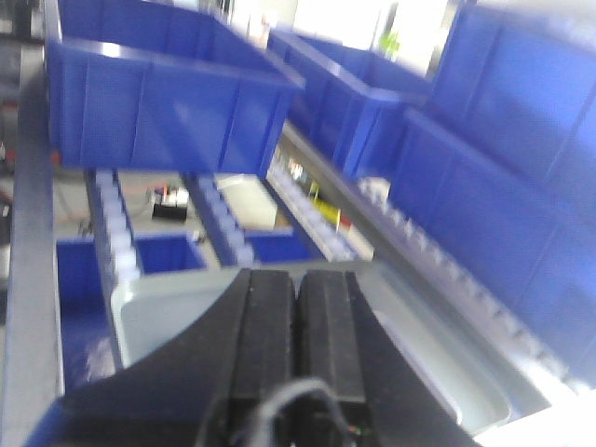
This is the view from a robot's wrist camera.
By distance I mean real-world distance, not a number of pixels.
Please estimate how far the point at (161, 67) lies from the point at (523, 291).
55.4 centimetres
Is the point at (511, 140) at a shallower depth than the point at (299, 142)? Return a boolean.
True
the point at (125, 336) further than 70 centimetres from cam
Return a boolean.
False
How far back from the lens is the point at (523, 291)?
61.8 centimetres
For the point at (319, 169) and the point at (161, 67), whose distance to the camera is larger?
The point at (319, 169)
What's the z-distance of the point at (236, 162) from the camera?
73.6 centimetres
How far off is the point at (236, 162) from the point at (319, 169)?
19.1 centimetres
distance the point at (125, 336) and the point at (299, 142)
58.9 centimetres
